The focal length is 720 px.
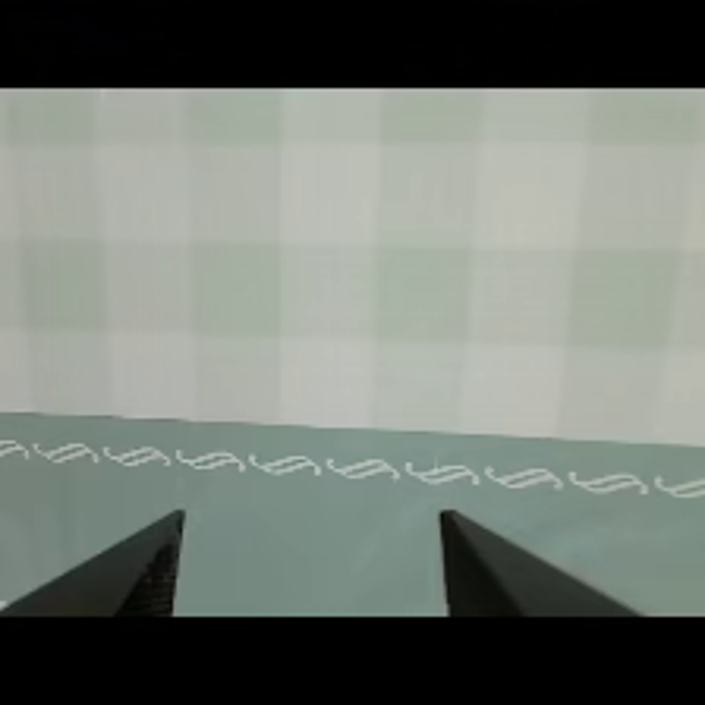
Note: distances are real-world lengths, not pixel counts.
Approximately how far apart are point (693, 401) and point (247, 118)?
0.719 ft

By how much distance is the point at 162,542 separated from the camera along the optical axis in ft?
0.56

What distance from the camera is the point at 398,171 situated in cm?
29.4

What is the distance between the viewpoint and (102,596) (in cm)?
13.9

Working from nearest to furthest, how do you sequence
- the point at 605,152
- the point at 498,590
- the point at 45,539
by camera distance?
the point at 498,590
the point at 605,152
the point at 45,539

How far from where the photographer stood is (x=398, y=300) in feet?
1.01

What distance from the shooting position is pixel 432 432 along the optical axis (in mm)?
319

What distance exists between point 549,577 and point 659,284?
188 mm

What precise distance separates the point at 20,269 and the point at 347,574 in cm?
20.5

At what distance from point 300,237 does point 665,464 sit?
7.22 inches

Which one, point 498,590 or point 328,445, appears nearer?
point 498,590

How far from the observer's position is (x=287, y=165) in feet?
0.98

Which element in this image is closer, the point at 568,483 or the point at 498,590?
the point at 498,590

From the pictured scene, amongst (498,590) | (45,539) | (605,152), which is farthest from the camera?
(45,539)

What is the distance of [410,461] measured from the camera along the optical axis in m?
0.32

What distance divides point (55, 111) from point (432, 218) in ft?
0.54

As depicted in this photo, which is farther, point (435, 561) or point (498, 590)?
point (435, 561)

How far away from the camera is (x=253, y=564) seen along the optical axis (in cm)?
34.7

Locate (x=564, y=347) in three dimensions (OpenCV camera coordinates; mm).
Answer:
(109, -19, 302)

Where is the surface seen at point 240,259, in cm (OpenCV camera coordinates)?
(-2.8, -5.8, 31.1)

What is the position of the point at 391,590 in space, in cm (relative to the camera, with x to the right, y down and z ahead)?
(4.1, 9.3, 34.0)

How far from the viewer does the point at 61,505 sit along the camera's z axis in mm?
352

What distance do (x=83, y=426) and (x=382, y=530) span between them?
0.15 m
